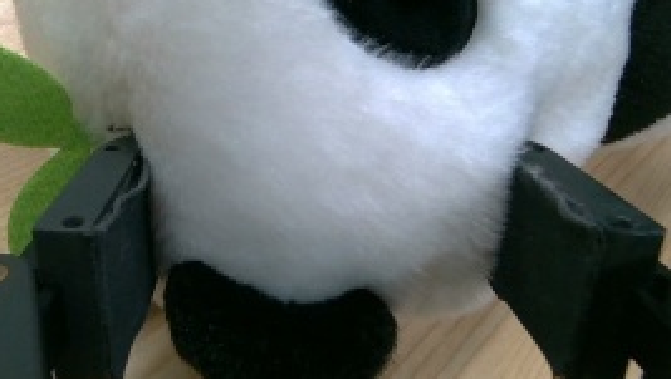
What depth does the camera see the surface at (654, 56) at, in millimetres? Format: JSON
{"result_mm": 110}
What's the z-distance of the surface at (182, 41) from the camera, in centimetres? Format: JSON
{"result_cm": 8.6}
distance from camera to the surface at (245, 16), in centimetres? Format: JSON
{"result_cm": 8.3}
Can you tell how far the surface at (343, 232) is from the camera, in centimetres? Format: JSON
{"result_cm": 9.2}
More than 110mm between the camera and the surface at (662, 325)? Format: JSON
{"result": false}
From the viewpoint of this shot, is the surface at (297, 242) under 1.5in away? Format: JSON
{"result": false}
